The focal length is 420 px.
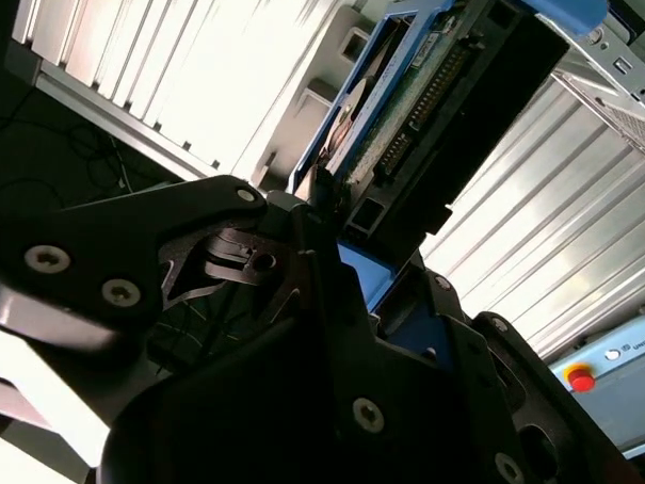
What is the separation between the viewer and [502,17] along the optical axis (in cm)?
10.4

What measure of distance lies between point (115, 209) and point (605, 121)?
486mm

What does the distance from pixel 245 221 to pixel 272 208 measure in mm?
18

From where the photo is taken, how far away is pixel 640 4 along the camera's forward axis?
0.26 metres

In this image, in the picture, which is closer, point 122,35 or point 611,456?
point 611,456

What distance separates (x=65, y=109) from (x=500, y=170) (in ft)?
4.68

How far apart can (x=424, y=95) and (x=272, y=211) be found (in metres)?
0.05

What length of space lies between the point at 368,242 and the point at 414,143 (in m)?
0.03

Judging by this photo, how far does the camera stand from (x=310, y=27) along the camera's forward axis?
1.384ft

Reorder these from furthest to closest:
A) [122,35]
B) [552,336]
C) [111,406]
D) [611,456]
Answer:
[552,336] → [122,35] → [611,456] → [111,406]

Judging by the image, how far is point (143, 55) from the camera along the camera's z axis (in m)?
0.45

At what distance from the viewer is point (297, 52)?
17.14 inches

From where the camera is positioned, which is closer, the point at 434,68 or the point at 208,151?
the point at 434,68

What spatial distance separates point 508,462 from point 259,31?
17.62 inches

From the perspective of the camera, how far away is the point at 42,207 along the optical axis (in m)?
1.53

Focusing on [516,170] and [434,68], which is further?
[516,170]

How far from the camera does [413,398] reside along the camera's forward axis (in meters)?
0.08

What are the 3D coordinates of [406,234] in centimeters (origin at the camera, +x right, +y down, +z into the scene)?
(2.5, -0.2, 12.6)

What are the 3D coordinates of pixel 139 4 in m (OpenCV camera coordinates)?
(-0.189, -0.245, 0.425)

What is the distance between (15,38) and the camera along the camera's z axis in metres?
0.45

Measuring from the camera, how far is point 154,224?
0.09m

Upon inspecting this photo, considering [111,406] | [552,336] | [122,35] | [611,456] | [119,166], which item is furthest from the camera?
[119,166]

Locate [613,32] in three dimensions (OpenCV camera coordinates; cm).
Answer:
(17.5, -12.6, 25.3)
